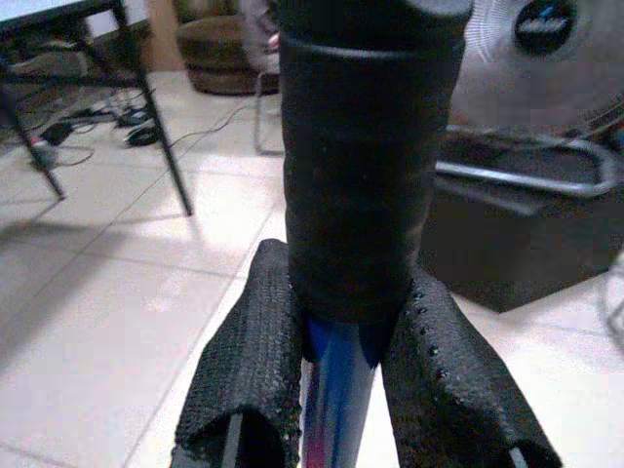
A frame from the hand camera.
Question: How far is the point at column 350, row 359 to the point at column 537, row 43?
A. 51.8 inches
B. 32.1 inches
Answer: B

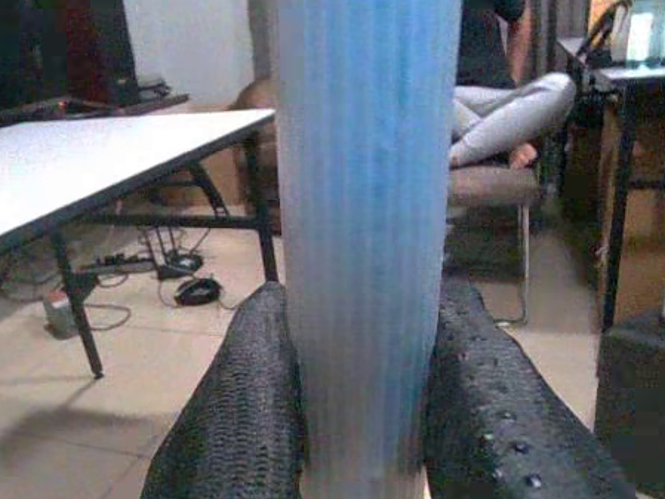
Question: How far is the point at column 637, row 62 to the point at column 236, row 353?
A. 25.4 inches
B. 120.3 inches
C. 55.3 inches
Answer: C

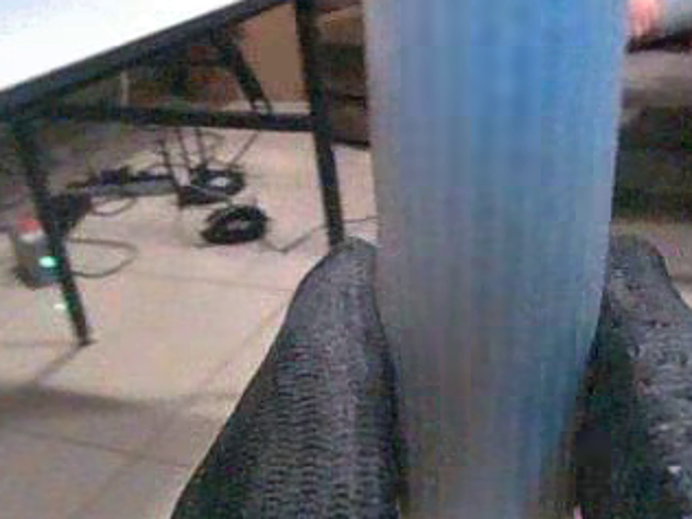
Question: How far is the point at column 454, row 377 to the point at column 460, row 195, in inches?
Answer: 0.7 inches

